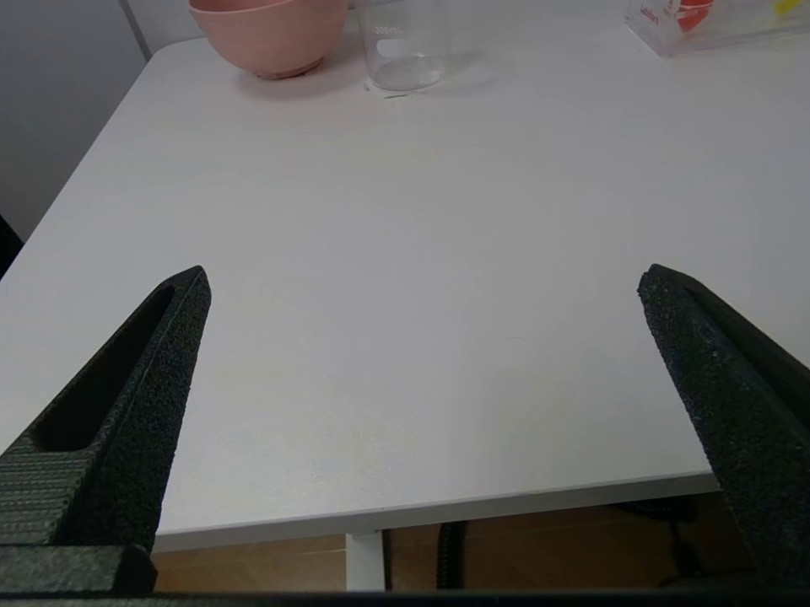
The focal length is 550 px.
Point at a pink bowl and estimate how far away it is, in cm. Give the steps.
Pixel: (272, 36)
Opposite edges: (208, 39), (338, 39)
Size in the image = 338 - 208 = 130 px
Physical size ~ 11.5 cm
Depth = focal length * physical size / size in the image = 550 * 11.5 / 130 = 48.7 cm
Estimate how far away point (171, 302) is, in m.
0.10
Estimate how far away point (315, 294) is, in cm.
30.4
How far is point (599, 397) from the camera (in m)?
0.23
